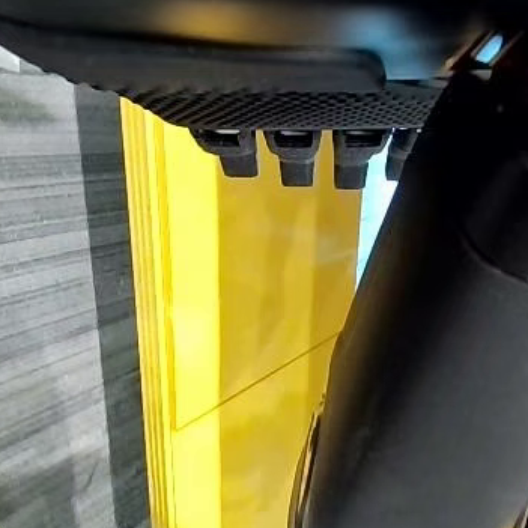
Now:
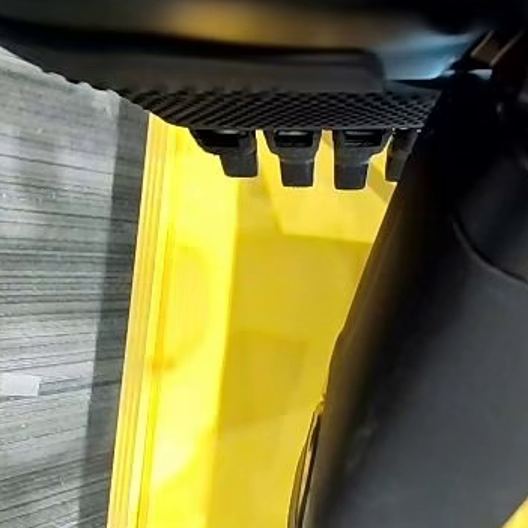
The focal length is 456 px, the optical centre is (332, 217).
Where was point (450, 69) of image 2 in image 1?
on the gripper
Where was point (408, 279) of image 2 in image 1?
on the gripper
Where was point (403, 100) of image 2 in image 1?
on the gripper
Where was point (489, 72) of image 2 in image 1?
on the gripper
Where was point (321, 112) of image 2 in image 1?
on the gripper
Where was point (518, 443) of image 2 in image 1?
on the gripper
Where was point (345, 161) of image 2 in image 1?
on the gripper
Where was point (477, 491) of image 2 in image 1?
on the gripper
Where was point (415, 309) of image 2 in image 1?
on the gripper
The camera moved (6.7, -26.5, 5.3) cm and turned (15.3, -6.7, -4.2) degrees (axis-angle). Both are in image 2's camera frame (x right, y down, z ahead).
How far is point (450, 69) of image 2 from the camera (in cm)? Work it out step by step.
Match in image 1: it moves with the camera, so can't triangulate
Depth ≈ 6.1 cm
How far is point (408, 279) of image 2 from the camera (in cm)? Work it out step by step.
Match in image 1: it moves with the camera, so can't triangulate
Depth ≈ 6.2 cm
